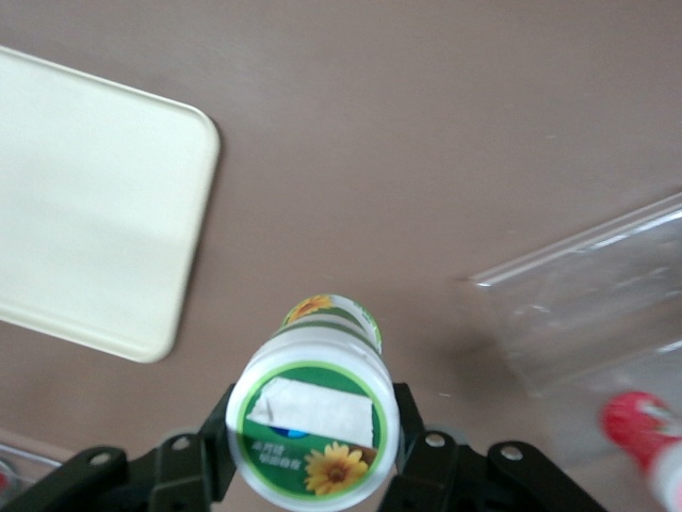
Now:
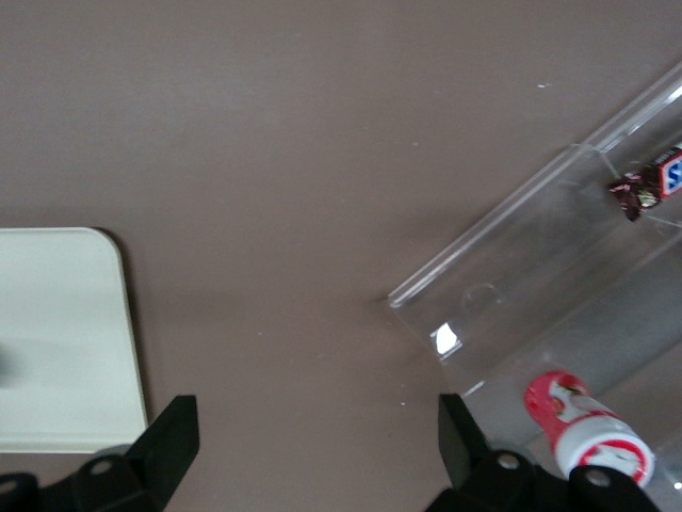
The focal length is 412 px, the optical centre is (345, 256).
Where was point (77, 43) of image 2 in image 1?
out of view
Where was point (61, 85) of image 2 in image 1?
out of view
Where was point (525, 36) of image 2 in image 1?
out of view
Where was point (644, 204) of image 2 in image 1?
out of view
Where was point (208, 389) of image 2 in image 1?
[248, 320]
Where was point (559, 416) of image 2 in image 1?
[656, 430]
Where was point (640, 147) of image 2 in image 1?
out of view
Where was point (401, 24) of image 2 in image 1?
[576, 18]
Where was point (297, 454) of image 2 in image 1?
hidden
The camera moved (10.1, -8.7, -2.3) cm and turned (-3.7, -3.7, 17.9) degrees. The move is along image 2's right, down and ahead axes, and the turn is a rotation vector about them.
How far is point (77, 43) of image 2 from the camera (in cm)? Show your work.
In image 1: out of view, so can't triangulate
Estimated depth: about 37.6 cm
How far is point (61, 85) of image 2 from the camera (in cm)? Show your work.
In image 1: out of view, so can't triangulate
Estimated depth: about 38.6 cm
